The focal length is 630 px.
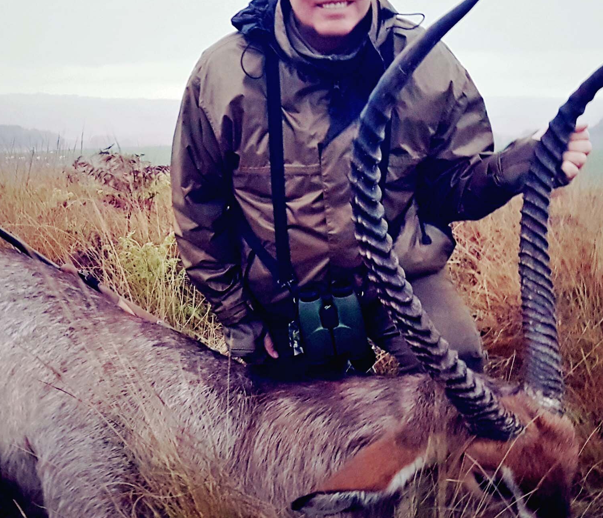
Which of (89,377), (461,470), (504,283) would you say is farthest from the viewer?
(504,283)

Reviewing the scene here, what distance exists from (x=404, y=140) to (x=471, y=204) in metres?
0.41

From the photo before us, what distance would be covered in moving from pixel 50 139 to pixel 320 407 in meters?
1.71

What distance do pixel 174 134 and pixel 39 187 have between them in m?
0.92

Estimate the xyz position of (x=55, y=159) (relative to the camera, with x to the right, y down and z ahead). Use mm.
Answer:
(-1171, -476, 2962)

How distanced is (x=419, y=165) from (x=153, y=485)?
156 centimetres

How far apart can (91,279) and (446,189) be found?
1.65 meters

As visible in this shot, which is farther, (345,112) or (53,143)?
(53,143)

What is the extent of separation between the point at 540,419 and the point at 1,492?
2.01 metres

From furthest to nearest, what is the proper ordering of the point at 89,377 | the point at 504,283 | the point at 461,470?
the point at 504,283, the point at 89,377, the point at 461,470

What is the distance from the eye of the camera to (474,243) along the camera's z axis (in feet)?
11.3

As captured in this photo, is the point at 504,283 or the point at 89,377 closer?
the point at 89,377

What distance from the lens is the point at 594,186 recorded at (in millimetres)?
2717

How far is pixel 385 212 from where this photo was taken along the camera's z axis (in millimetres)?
2364

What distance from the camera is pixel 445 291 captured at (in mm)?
2779

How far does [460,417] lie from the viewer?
6.68 ft

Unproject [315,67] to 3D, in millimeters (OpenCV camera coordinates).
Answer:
(51, -719, 2315)

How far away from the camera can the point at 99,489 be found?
2.34 meters

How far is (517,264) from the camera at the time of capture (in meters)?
3.14

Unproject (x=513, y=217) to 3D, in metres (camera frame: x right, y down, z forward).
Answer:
(1.15, -0.23, 3.42)

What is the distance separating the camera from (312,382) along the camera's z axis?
244 cm

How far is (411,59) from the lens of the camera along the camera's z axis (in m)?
1.59

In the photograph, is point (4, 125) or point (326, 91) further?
point (4, 125)
